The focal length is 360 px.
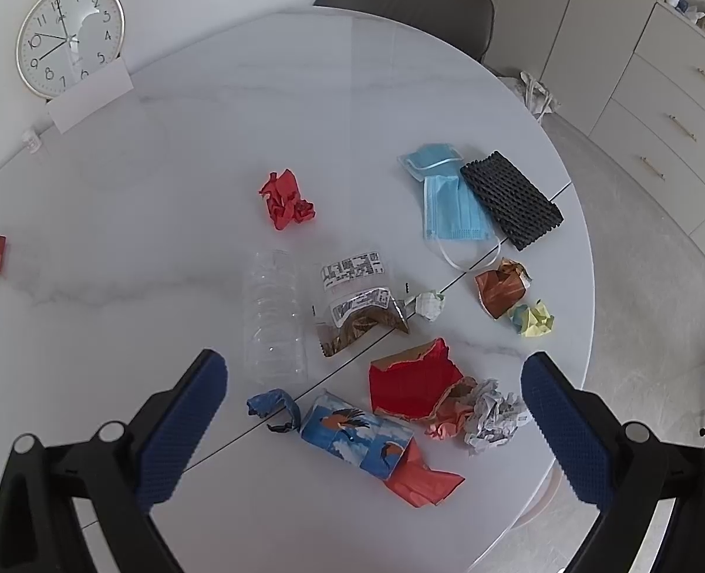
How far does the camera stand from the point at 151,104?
53.4 centimetres

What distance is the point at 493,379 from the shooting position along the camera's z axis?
318mm

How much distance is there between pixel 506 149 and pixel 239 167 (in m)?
0.387

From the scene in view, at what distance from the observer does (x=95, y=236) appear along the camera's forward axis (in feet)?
1.345

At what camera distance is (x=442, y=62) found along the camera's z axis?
582 mm

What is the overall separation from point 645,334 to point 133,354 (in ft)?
5.282

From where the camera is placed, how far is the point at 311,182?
0.443m

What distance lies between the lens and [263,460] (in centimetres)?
30.5

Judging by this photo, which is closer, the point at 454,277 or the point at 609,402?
the point at 454,277

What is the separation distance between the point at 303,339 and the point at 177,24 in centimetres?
75.4

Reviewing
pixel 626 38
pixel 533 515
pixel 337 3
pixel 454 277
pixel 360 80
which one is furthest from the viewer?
pixel 626 38

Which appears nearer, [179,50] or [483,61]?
[179,50]

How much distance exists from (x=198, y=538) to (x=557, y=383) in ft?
1.156

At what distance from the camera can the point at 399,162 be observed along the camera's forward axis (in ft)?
1.505

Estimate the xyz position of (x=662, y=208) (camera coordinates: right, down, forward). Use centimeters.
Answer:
(163.8, -38.0, 135.5)

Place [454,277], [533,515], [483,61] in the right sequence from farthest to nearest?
[483,61] > [533,515] > [454,277]

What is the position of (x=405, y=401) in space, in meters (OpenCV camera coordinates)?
(0.045, 0.100, 0.300)

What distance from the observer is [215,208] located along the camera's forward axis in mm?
427

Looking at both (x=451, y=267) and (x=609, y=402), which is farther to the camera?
(x=609, y=402)

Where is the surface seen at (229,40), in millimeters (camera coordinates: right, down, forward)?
(-282, -534, 631)

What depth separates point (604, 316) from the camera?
3.731ft

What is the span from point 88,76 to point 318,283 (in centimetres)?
63.3

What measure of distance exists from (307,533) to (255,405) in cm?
13.2
